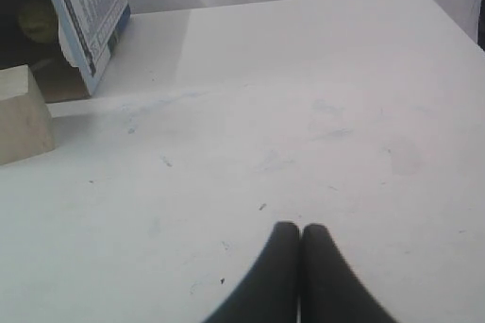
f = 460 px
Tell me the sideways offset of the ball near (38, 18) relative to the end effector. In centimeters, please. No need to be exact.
25 centimeters left
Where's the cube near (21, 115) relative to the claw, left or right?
left
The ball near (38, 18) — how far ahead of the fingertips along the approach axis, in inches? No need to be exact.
14 inches
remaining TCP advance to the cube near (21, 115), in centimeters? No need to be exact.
30 centimeters
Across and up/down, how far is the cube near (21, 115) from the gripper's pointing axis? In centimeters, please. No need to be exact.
25 centimeters left, 6 centimeters down
